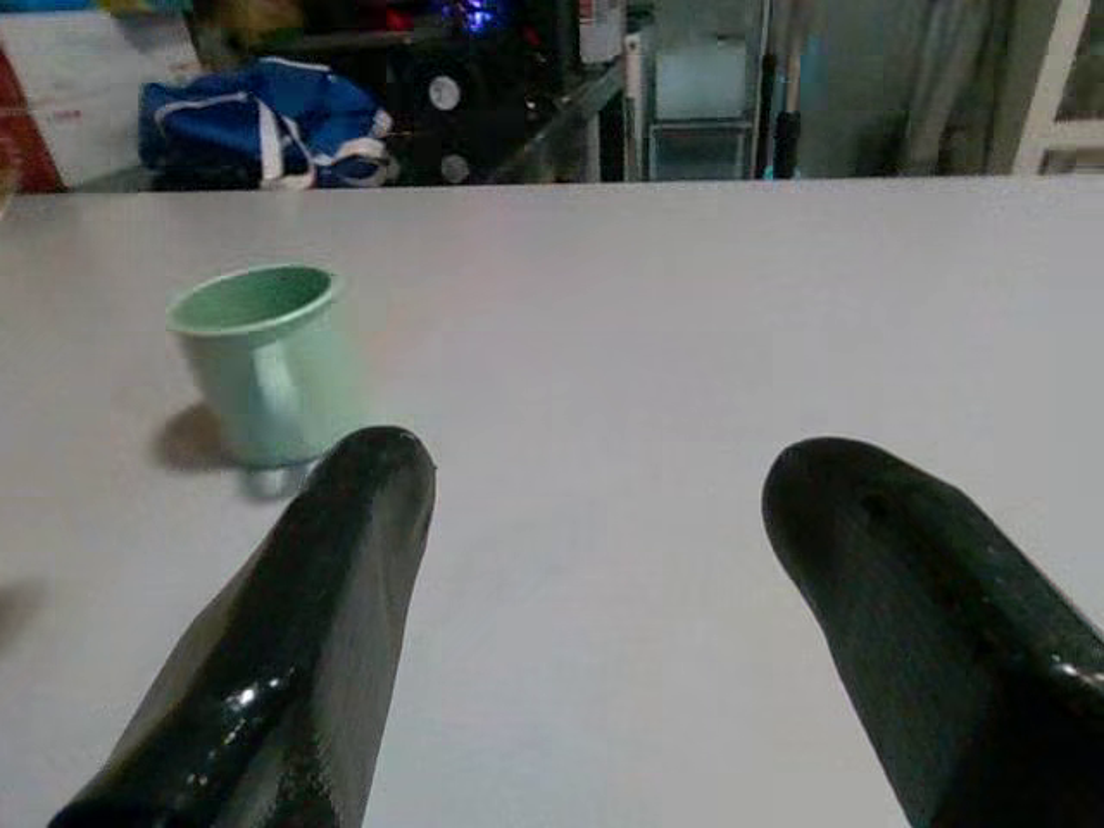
**What would you say the width of the mug is?
(A) 205 millimetres
(B) 69 millimetres
(C) 119 millimetres**
(B)

